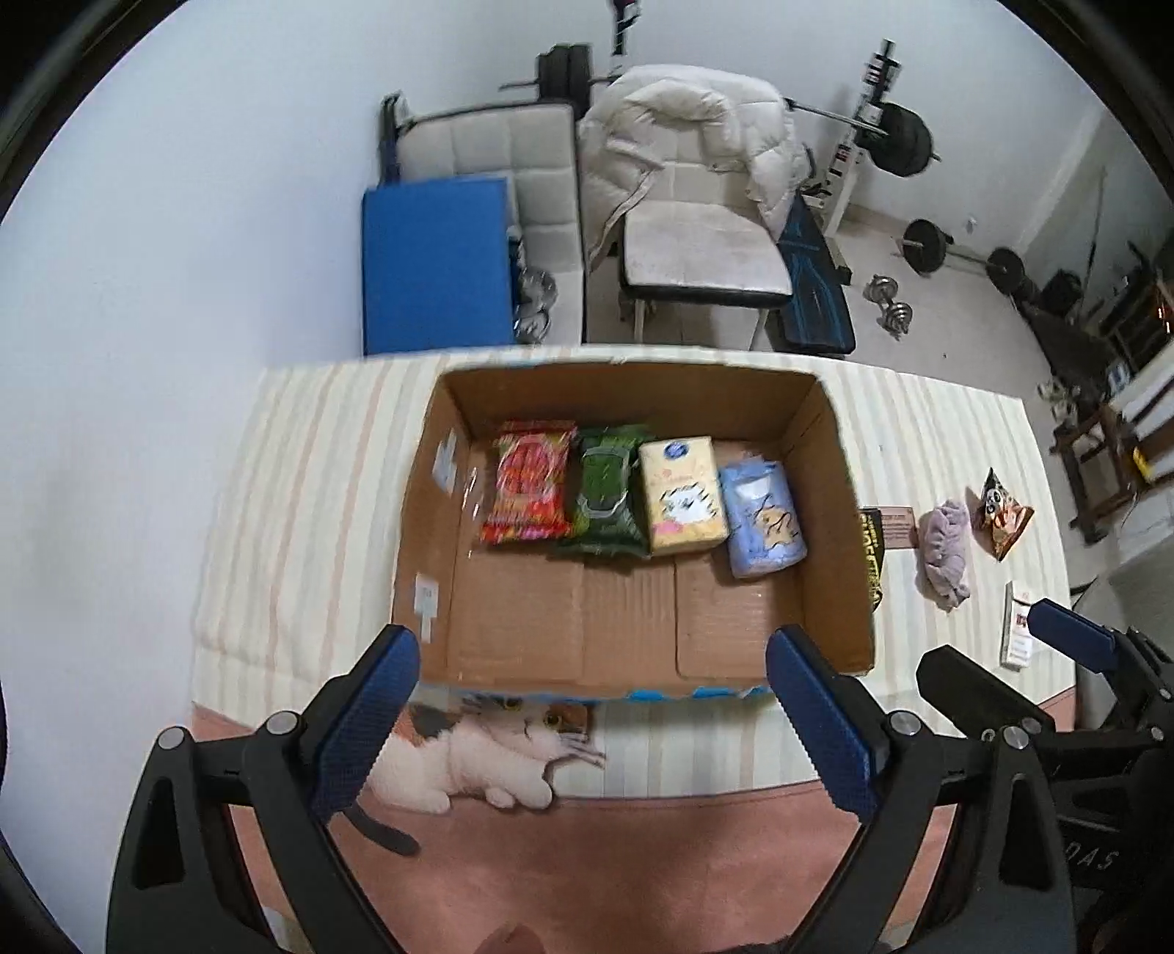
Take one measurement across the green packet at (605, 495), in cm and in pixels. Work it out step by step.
Real size ≈ 11.3 cm
Edge pixels: (603, 556), (608, 427)
Apparent size = √((608 - 603)² + (556 - 427)²) = 129 px
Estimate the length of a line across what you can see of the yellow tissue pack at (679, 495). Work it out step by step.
Real size ≈ 6.3 cm
Edge pixels: (645, 500), (719, 491)
Apparent size = √((719 - 645)² + (500 - 491)²) = 75 px
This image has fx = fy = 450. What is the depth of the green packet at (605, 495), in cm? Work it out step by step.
Depth = focal length · real size / apparent size = 450 · 11.3 / 129 = 39.4 cm
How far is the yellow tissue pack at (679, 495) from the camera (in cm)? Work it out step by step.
Depth = focal length · real size / apparent size = 450 · 6.3 / 75 = 37.8 cm
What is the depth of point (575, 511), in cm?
37.1
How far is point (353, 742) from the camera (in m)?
0.07
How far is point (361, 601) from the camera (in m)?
0.39
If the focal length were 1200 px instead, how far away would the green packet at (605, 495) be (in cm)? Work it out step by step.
Depth = focal length · real size / apparent size = 1200 · 11.3 / 129 = 105.1 cm
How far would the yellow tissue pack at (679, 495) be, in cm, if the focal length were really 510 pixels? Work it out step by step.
Depth = focal length · real size / apparent size = 510 · 6.3 / 75 = 42.8 cm
